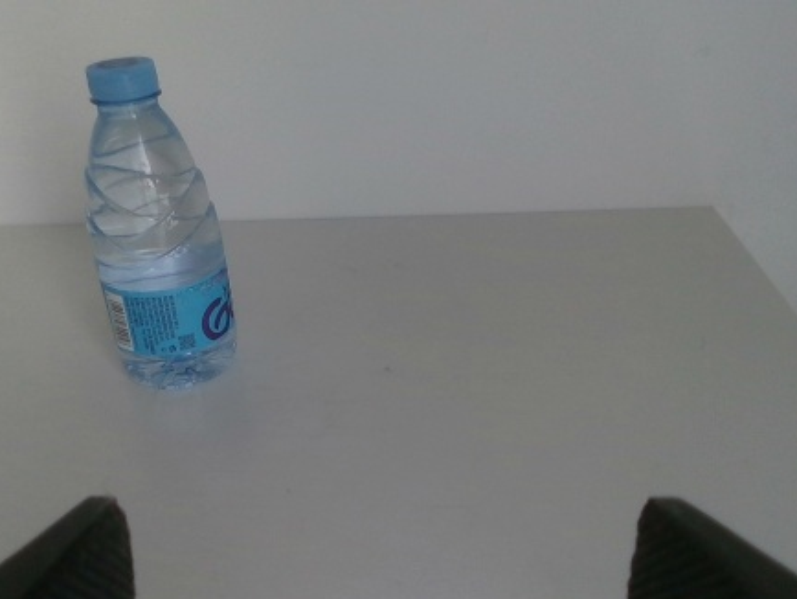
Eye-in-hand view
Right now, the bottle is 29 cm from the gripper tips.
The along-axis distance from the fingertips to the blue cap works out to 28 cm.
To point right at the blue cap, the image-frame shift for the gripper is up.
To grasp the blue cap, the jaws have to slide left.
